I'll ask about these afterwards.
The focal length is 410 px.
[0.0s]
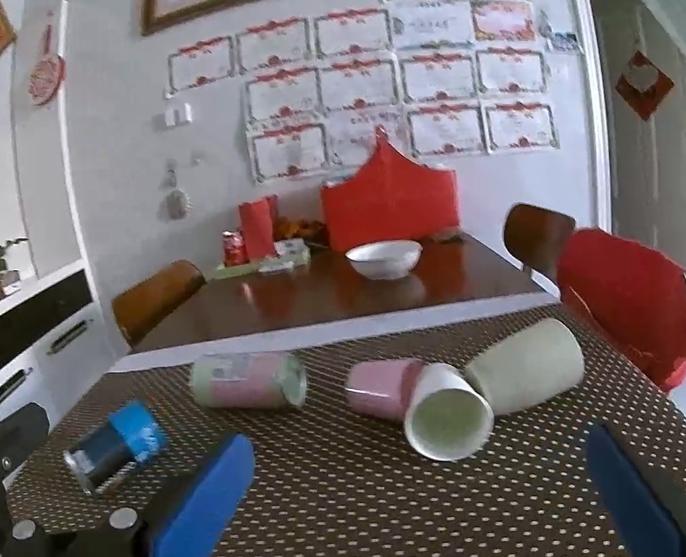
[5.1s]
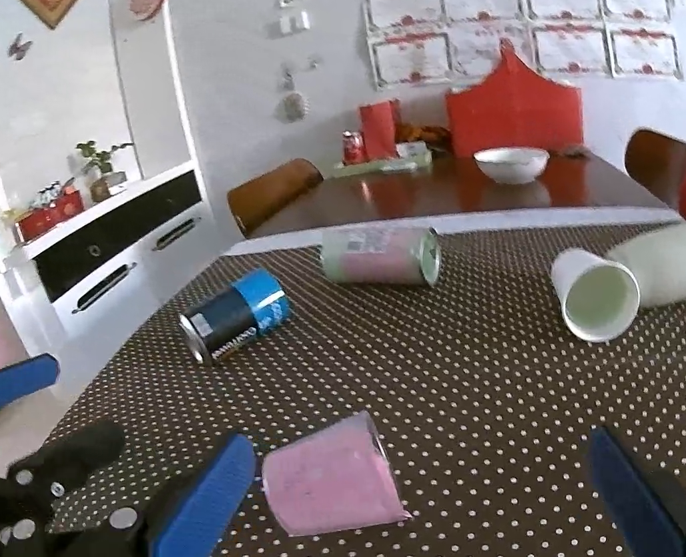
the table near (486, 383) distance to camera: 31.7 cm
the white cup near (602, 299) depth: 32.1 cm
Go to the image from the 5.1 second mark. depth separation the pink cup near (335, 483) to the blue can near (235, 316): 22.7 cm
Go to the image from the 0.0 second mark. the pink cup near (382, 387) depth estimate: 39.9 cm
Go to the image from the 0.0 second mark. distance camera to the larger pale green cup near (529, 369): 35.8 cm
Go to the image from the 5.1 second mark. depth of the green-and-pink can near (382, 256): 47.7 cm
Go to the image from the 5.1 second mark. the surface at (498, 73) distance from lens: 105.6 cm
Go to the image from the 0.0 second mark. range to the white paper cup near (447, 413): 34.4 cm
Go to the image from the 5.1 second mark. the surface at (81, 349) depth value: 113.6 cm
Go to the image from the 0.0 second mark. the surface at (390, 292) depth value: 84.0 cm
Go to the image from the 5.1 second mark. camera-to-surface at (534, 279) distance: 44.4 cm
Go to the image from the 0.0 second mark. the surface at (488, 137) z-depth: 137.3 cm
